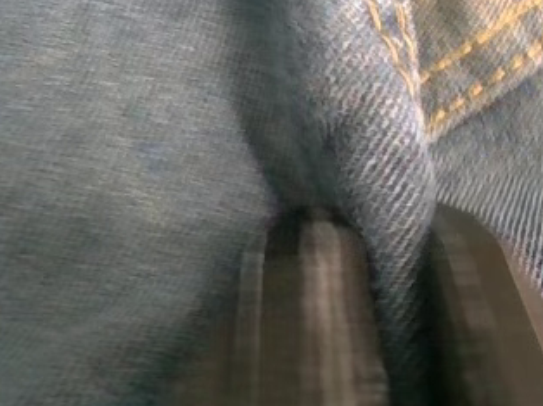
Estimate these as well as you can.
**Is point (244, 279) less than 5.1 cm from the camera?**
Nope.

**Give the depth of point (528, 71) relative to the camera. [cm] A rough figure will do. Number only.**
10

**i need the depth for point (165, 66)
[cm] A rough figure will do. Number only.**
10

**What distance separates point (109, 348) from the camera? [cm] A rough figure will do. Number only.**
8

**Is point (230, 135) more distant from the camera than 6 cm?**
Yep.

